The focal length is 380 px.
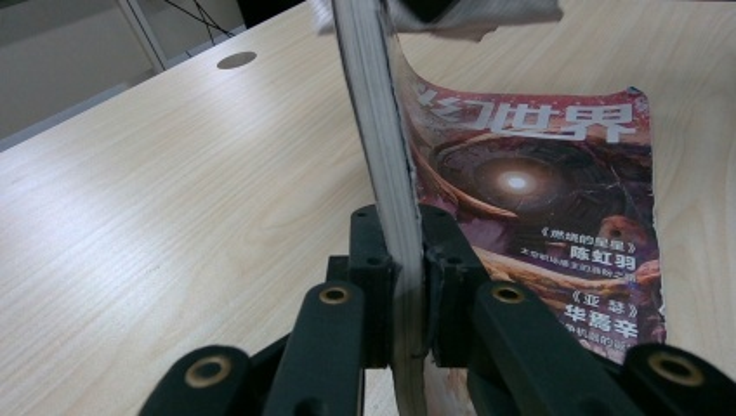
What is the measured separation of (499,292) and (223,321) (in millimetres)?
156

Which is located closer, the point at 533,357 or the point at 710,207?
the point at 533,357

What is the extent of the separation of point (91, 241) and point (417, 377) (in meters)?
0.25

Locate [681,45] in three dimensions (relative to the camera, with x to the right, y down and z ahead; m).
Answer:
(0.276, -0.141, 0.326)

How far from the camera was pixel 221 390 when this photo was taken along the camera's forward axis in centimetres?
5.2

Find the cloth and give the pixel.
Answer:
(486,18)

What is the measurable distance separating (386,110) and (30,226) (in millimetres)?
319

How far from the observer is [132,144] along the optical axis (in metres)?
0.34

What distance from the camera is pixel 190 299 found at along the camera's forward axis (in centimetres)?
20.1

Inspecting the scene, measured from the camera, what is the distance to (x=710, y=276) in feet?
0.55

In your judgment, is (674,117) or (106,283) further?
(674,117)

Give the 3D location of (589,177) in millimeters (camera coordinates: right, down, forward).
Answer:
(129, -17, 215)

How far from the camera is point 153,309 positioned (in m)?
0.20

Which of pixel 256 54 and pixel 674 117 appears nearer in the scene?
pixel 674 117

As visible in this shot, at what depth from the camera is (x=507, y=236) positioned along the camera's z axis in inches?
7.56

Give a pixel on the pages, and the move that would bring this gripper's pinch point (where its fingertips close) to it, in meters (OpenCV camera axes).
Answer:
[382, 163], offset (-0.007, -0.015, -0.037)

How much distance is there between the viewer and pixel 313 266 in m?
0.20

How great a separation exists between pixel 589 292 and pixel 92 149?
1.327ft

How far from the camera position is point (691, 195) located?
20.2 cm
